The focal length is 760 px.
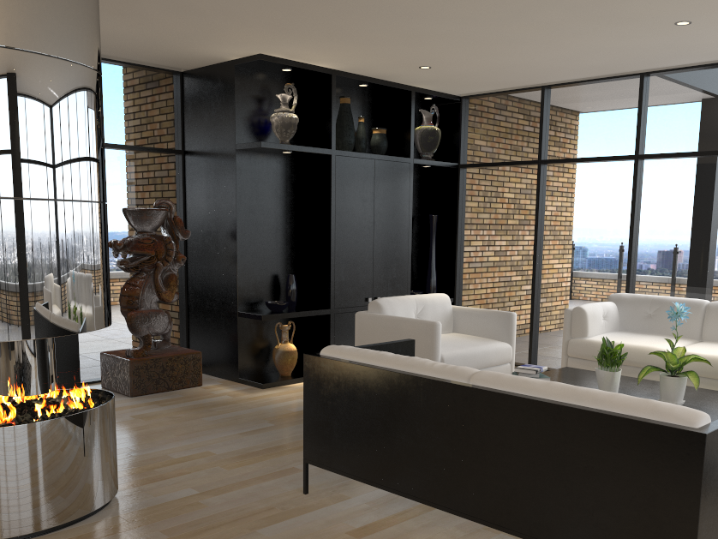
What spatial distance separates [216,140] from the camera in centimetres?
674

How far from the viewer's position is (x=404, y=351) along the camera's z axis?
14.2ft

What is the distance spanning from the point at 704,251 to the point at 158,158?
4830mm

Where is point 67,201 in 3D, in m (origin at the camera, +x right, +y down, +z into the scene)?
(-1.27, -0.29, 3.39)

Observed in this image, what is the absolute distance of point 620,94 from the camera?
6847 millimetres

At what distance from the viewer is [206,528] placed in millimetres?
3427

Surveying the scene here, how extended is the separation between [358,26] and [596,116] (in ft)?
8.99

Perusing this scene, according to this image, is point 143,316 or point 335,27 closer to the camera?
point 335,27

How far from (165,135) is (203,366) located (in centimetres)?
212

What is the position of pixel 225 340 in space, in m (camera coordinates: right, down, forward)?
(-1.19, 0.64, 6.77)

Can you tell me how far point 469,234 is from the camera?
318 inches

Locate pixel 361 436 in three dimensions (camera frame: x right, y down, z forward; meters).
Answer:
(0.01, 0.80, 3.56)

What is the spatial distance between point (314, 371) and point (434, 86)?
177 inches

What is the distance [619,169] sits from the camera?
686cm

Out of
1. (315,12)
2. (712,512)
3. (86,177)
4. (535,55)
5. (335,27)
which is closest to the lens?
(712,512)

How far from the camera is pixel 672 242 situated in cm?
652

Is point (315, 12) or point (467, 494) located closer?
point (467, 494)

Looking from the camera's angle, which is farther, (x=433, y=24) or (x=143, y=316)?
(x=143, y=316)

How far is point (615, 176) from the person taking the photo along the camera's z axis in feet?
22.6

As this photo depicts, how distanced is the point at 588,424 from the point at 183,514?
2.01 metres

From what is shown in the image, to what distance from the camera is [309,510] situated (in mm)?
3658

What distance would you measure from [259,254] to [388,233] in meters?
1.35

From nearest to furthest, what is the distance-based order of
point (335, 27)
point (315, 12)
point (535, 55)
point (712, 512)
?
point (712, 512) < point (315, 12) < point (335, 27) < point (535, 55)
